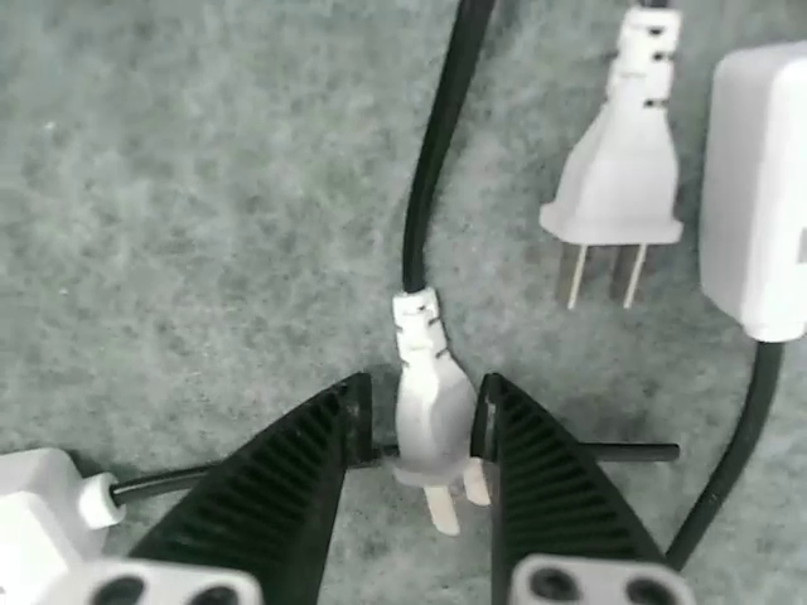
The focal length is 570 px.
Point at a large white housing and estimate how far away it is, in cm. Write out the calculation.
Location: (763, 189)
Edges: (752, 48), (752, 337)
Span in pixels = 337 − 48 = 289 px
Physical span ≈ 5.4 cm
Distance = focal length × physical span ÷ span in pixels = 570 × 5.4 ÷ 289 = 10.7 cm
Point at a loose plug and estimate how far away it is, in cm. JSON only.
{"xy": [617, 184], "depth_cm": 10.1}
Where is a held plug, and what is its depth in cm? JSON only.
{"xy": [431, 405], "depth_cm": 12.2}
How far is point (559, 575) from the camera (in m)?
0.074
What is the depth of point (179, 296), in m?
0.114
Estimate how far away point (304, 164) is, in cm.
10.6
